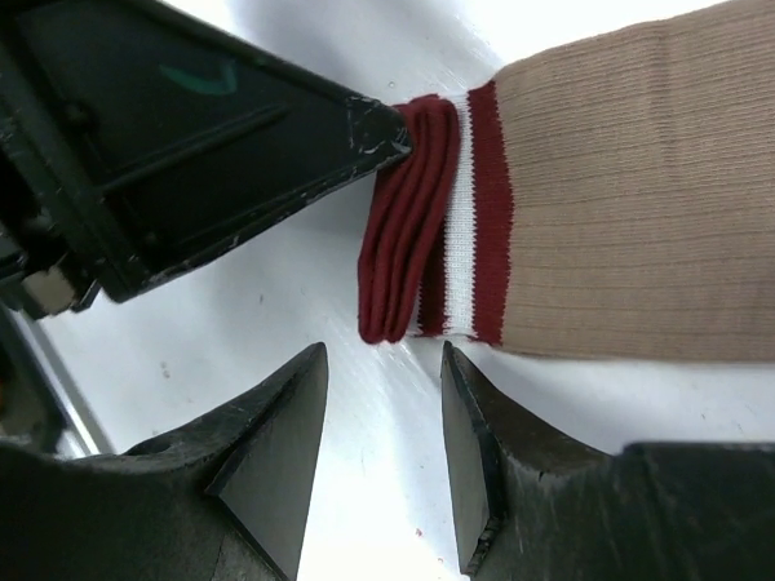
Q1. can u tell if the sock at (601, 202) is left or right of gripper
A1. Right

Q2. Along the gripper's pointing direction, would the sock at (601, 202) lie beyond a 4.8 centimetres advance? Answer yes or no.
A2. No

